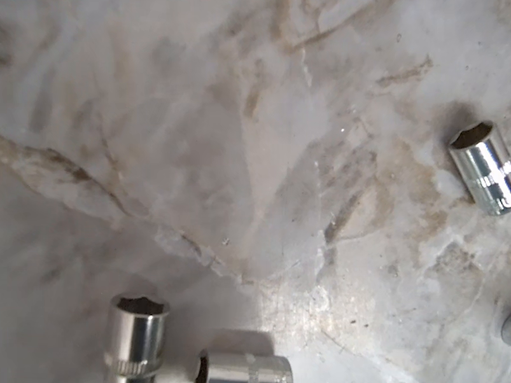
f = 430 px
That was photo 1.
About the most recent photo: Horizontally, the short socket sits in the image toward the right.
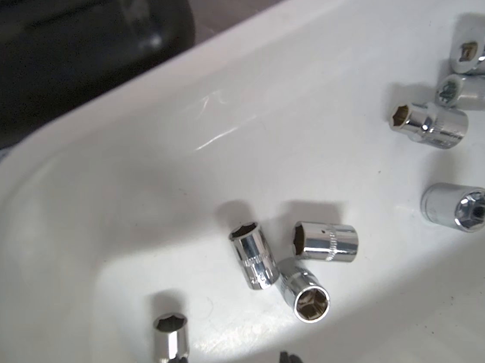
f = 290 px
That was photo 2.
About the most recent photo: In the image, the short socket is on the right.
